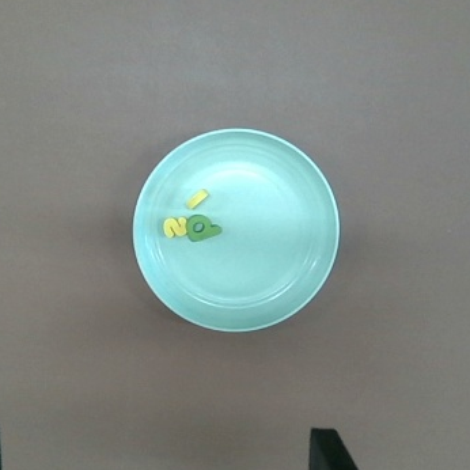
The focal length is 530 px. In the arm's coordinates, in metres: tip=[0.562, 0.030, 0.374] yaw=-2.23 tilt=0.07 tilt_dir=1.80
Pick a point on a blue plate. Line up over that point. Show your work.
Blue plate: at (241, 279)
Where the gripper would land: (197, 246)
Gap right in the image ≈ 0.045 m
Gap up in the image ≈ -0.033 m
Image right, in the arm's axes = (cos(yaw), sin(yaw)) = (cos(-2.23), sin(-2.23)) = (-0.612, -0.790)
Image up, in the arm's axes = (-sin(yaw), cos(yaw)) = (0.790, -0.612)
Move = gap right × image right + gap up × image up = 0.045 × (-0.612, -0.790) + (-0.033) × (0.790, -0.612) = (-0.054, -0.015) m
Target = tip + move = (0.562, 0.030) + (-0.054, -0.015) = (0.508, 0.015) m
Length of the move = √((-0.054)² + (-0.015)²) = 0.056 m
Lined up before moving (within 0.02 m)? 0.056 ≥ 0.02, so no
